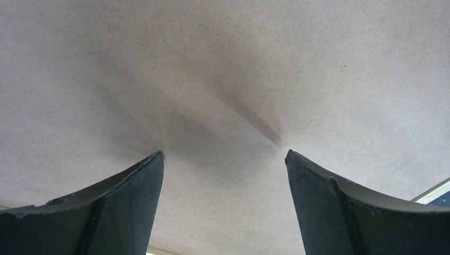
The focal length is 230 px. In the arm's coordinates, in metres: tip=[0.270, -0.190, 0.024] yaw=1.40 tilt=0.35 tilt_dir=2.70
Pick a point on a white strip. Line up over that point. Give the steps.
White strip: pixel (432, 196)
Where the gripper would land: (223, 144)
Gap right in the picture ≈ 0.207 m
Gap up in the picture ≈ -0.082 m
Picture right, in the arm's axes = (cos(yaw), sin(yaw)) = (cos(1.40), sin(1.40)) = (0.170, 0.985)
Picture up, in the arm's axes = (-sin(yaw), cos(yaw)) = (-0.985, 0.170)
Move = gap right × picture right + gap up × picture up = 0.207 × (0.170, 0.985) + (-0.082) × (-0.985, 0.170) = (0.116, 0.190) m
Target = tip + move = (0.270, -0.190) + (0.116, 0.190) = (0.386, 0.000) m
Distance to move = √(0.116² + 0.190²) = 0.223 m
Already lined up (within 0.02 m)? 0.223 ≥ 0.02, so no
